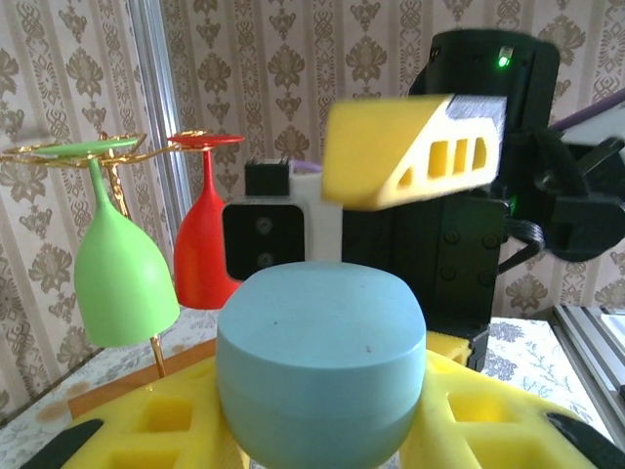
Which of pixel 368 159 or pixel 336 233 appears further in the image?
pixel 336 233

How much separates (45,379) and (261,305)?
2.076 feet

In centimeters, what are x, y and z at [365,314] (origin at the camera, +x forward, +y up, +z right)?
(6.9, -1.4, 0.9)

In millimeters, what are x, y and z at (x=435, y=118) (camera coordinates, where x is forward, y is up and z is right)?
(94, 29, 30)

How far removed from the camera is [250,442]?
62mm

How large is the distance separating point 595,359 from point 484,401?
23.79 inches

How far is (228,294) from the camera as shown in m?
0.392

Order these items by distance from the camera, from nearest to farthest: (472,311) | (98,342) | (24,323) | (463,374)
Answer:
(463,374), (472,311), (98,342), (24,323)

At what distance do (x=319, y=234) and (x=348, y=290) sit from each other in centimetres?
10.8

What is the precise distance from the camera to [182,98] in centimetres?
73.2

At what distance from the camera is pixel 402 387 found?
6.1 cm

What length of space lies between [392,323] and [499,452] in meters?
0.024

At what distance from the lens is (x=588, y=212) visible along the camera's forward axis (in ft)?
0.692

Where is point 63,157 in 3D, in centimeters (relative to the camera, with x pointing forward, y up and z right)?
(28.3, 5.8, -18.9)

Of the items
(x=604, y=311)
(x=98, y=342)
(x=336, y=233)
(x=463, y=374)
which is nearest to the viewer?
(x=463, y=374)

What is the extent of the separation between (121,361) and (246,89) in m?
0.507

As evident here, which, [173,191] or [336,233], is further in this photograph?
[173,191]

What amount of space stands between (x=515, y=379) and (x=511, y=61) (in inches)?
17.53

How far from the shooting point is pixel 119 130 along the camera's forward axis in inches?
25.91

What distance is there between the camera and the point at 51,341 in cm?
55.0

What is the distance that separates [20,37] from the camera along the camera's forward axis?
497 millimetres

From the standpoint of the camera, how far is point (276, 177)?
7.41 inches
